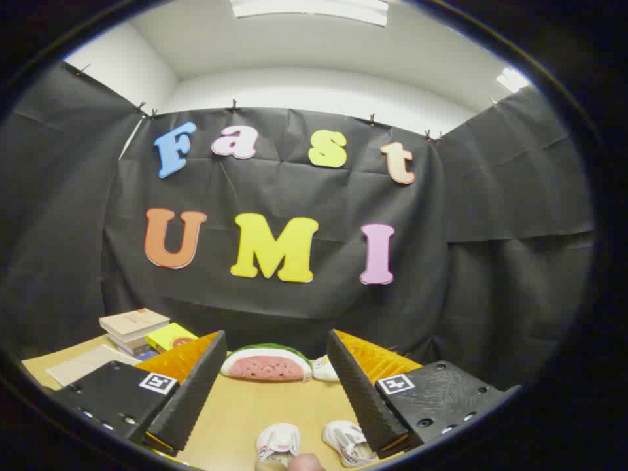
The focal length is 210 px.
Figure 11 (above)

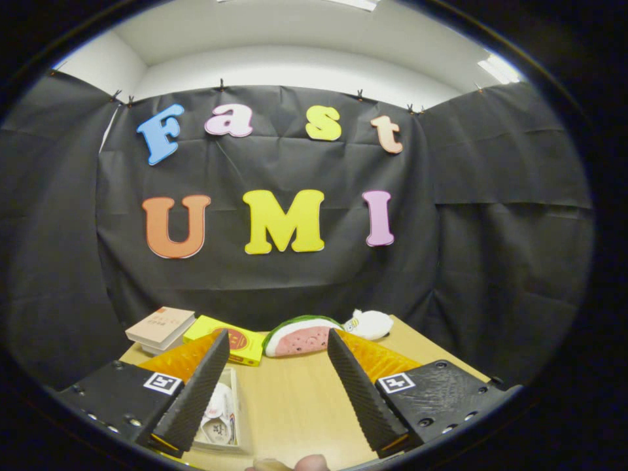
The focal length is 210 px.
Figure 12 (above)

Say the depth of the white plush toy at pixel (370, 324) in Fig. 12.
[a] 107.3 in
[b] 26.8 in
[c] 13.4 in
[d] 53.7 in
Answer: [b]
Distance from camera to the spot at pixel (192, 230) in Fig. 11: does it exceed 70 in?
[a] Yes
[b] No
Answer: [b]
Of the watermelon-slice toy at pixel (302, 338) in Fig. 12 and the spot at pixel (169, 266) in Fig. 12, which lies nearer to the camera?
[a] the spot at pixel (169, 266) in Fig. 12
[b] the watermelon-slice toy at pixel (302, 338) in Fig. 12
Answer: [b]
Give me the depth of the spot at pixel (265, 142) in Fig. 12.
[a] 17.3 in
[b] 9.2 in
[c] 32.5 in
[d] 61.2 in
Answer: [c]
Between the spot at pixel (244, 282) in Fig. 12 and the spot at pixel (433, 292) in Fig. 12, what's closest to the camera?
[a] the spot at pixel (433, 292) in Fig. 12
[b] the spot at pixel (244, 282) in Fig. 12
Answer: [b]
